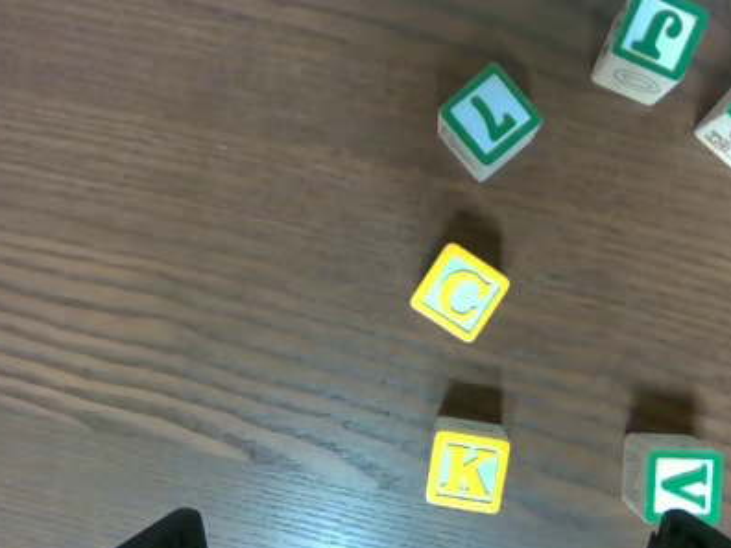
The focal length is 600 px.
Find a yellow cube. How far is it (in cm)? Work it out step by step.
Position in the image: (458, 296)
Edges: (428, 271), (492, 314)
Apparent size = √((492 − 428)² + (314 − 271)²) = 77 px
True size ≈ 3.0 cm
Depth = focal length × true size / apparent size = 600 × 3.0 / 77 = 23.4 cm
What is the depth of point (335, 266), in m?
0.266
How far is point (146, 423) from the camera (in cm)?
27.1
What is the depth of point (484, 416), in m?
0.268
